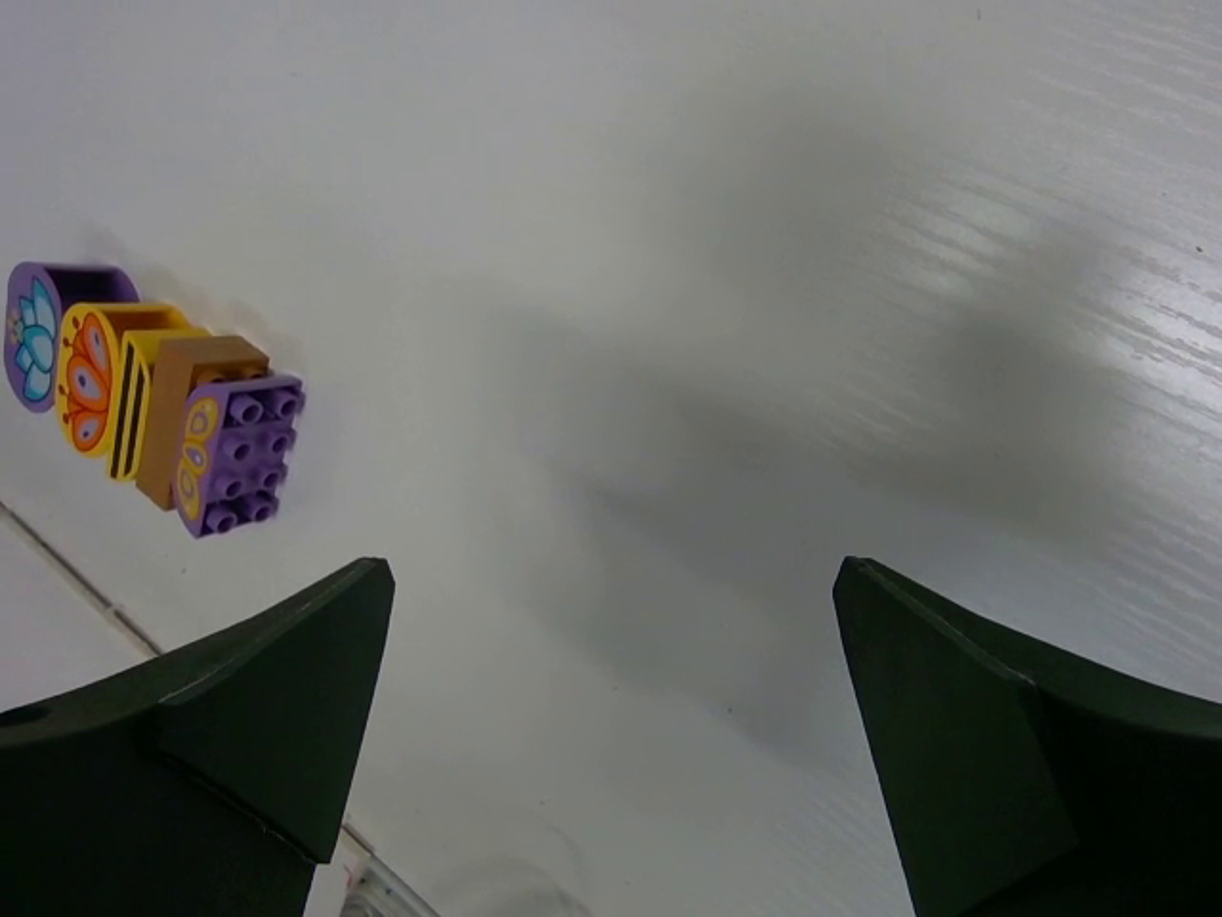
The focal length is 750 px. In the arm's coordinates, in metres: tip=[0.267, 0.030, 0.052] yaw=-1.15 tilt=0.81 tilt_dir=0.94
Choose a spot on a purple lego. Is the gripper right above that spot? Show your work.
Purple lego: pixel (239, 434)
Going straight down, the gripper lands at: (720, 512)
Offset right in the image: about -0.169 m
Offset up in the image: about 0.016 m
Image right, in the arm's axes = (cos(yaw), sin(yaw)) = (cos(-1.15), sin(-1.15)) = (0.408, -0.913)
Image up, in the arm's axes = (-sin(yaw), cos(yaw)) = (0.913, 0.408)
Move = offset right * image right + offset up * image up = -0.169 * (0.408, -0.913) + 0.016 * (0.913, 0.408) = (-0.054, 0.161) m
New position = tip + move = (0.267, 0.030) + (-0.054, 0.161) = (0.213, 0.191) m
Length of the move = sqrt((-0.054)^2 + 0.161^2) = 0.170 m
Lined up (within 0.02 m)? 0.170 >= 0.02, so no
